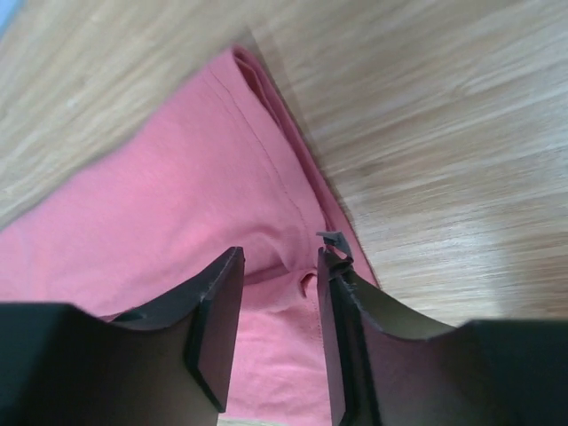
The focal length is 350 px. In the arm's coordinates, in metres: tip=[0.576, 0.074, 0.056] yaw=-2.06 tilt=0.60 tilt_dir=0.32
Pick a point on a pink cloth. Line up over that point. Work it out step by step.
Pink cloth: pixel (217, 173)
Where the gripper would land: (310, 220)
Error right in the picture ≈ -0.053 m
Error up in the picture ≈ 0.017 m
Picture right, in the arm's axes = (cos(yaw), sin(yaw)) = (cos(-2.06), sin(-2.06)) = (-0.470, -0.883)
Picture up, in the arm's axes = (-sin(yaw), cos(yaw)) = (0.883, -0.470)
Move = error right × picture right + error up × picture up = -0.053 × (-0.470, -0.883) + 0.017 × (0.883, -0.470) = (0.040, 0.039) m
Goal = tip + move = (0.576, 0.074) + (0.040, 0.039) = (0.616, 0.113) m
Distance to move = √(0.040² + 0.039²) = 0.056 m
Already lined up (within 0.02 m)? 0.056 ≥ 0.02, so no
